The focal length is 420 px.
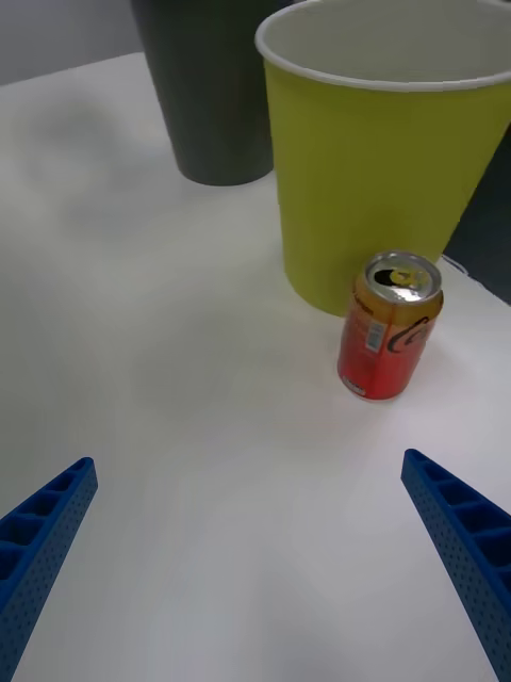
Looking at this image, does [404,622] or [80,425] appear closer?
[404,622]

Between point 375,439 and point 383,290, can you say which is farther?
point 375,439

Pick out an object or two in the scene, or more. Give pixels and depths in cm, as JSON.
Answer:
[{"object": "can", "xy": [389, 339], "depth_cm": 29.9}]

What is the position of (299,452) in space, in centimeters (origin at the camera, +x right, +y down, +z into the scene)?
(4.0, 9.0, 34.9)

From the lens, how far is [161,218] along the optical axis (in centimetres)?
57.1

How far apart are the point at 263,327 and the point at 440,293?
193 millimetres

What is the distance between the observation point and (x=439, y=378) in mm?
385

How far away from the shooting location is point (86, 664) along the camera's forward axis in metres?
0.260

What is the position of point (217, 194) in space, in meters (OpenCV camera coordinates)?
(-0.048, -0.216, 0.602)

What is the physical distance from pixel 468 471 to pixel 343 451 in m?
0.098

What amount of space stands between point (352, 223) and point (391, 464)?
197mm

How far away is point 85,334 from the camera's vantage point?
0.439 metres

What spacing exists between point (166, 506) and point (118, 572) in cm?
5.5

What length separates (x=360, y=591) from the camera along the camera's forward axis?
28.3 centimetres

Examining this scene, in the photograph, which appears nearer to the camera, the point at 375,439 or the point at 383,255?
the point at 383,255

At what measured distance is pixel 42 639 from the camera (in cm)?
26.7

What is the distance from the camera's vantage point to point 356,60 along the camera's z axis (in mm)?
393

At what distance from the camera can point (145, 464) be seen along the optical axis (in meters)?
0.347
